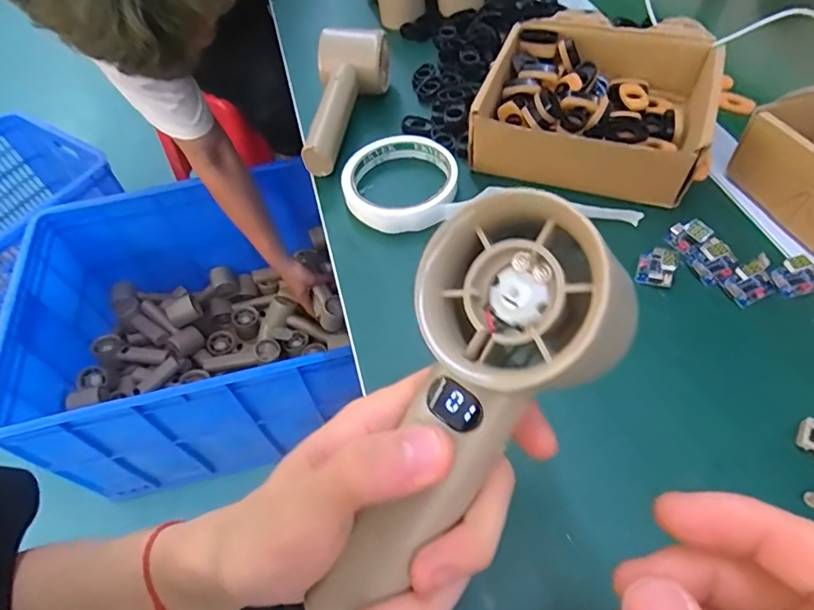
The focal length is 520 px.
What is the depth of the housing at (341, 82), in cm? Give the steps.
Edges: (349, 28), (325, 177)
Physical span ≈ 13.2 cm
Span in the image = √((349 − 325)² + (177 − 28)²) = 151 px
Depth = focal length × physical span ÷ span in the image = 520 × 13.2 ÷ 151 = 45.5 cm
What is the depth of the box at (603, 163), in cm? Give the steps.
Edges: (469, 113), (717, 113)
Physical span ≈ 20.0 cm
Span in the image = 717 − 469 = 248 px
Depth = focal length × physical span ÷ span in the image = 520 × 20.0 ÷ 248 = 41.9 cm
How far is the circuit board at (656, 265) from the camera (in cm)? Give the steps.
Edges: (660, 246), (653, 286)
Physical span ≈ 2.8 cm
Span in the image = √((660 − 653)² + (286 − 246)²) = 41 px
Depth = focal length × physical span ÷ span in the image = 520 × 2.8 ÷ 41 = 35.5 cm
